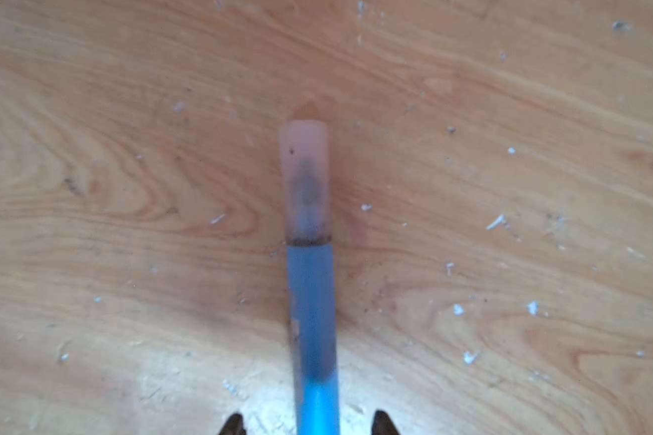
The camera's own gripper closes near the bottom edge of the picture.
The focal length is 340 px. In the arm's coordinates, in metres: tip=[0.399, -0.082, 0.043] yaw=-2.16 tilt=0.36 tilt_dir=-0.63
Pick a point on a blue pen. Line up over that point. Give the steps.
Blue pen: pixel (314, 339)
Spot straight below the gripper: (297, 396)
Error right in the picture ≈ 0.005 m
Error up in the picture ≈ 0.019 m
Picture right, in the arm's axes = (cos(yaw), sin(yaw)) = (cos(-2.16), sin(-2.16)) = (-0.556, -0.831)
Picture up, in the arm's axes = (-sin(yaw), cos(yaw)) = (0.831, -0.556)
Move = error right * picture right + error up * picture up = 0.005 * (-0.556, -0.831) + 0.019 * (0.831, -0.556) = (0.013, -0.015) m
New position = tip + move = (0.399, -0.082) + (0.013, -0.015) = (0.412, -0.097) m
Length of the move = sqrt(0.013^2 + (-0.015)^2) = 0.01985 m
Lined up before the move (within 0.02 m)? 0.01985 < 0.02, so yes
